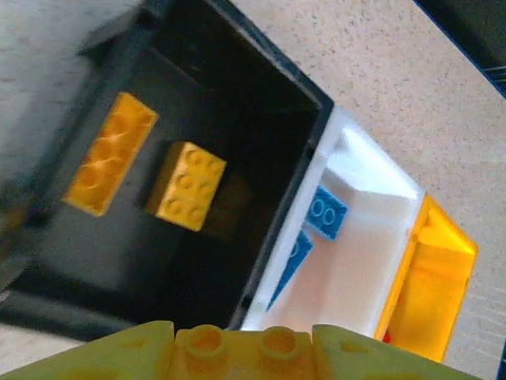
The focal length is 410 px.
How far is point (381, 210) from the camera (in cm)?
31.7
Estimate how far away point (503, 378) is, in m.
0.676
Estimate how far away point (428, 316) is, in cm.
37.9
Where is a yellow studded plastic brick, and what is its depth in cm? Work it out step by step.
Location: (131, 120)
Opposite edges: (83, 209), (140, 102)
Span in the image = sqrt((140 - 83)^2 + (209 - 102)^2) = 121 px
True span: about 6.5 cm
Distance from the camera = focal length * true span / span in the image = 410 * 6.5 / 121 = 22.0 cm
